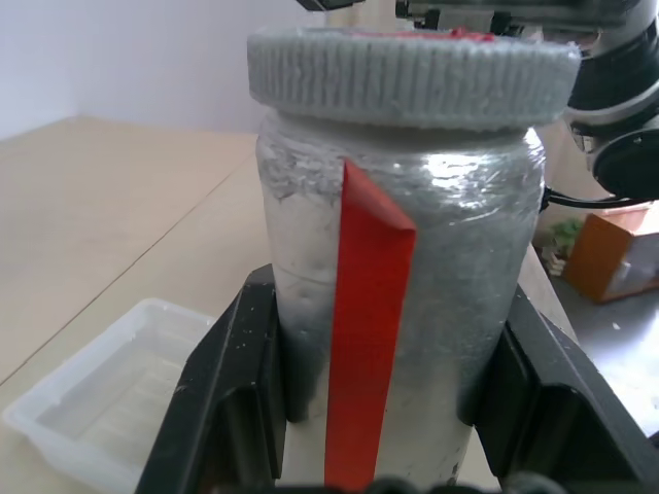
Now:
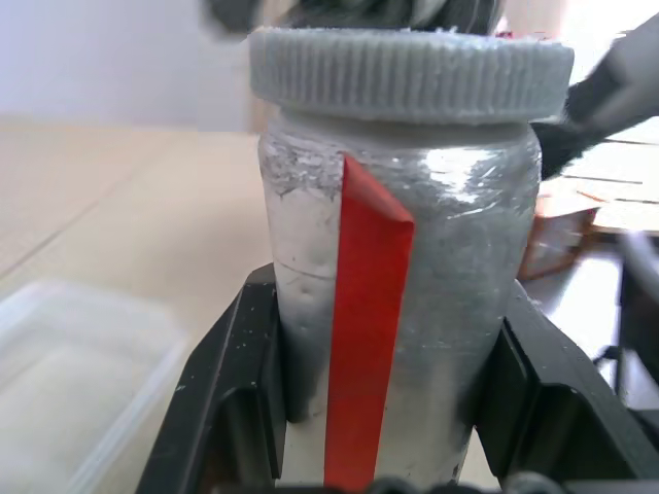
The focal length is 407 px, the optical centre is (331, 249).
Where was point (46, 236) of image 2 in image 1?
[138, 252]
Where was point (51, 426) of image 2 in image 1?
[147, 443]
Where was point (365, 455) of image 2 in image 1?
on the gripper
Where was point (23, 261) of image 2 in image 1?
[119, 277]
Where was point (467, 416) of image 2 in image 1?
on the gripper
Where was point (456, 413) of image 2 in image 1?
on the gripper
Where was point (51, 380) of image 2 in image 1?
[146, 396]
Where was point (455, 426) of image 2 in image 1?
on the gripper
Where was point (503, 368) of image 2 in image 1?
on the gripper
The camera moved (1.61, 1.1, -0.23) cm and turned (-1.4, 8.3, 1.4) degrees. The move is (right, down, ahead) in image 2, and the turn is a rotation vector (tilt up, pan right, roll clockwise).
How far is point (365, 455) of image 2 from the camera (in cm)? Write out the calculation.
Same point in image 1: it moves with the camera, so can't triangulate
Depth by eye ≈ 7.0 cm
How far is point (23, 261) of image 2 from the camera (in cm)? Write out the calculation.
Same point in image 1: (119, 277)
Lens distortion: too large to triangulate
Depth by eye ≈ 31.2 cm
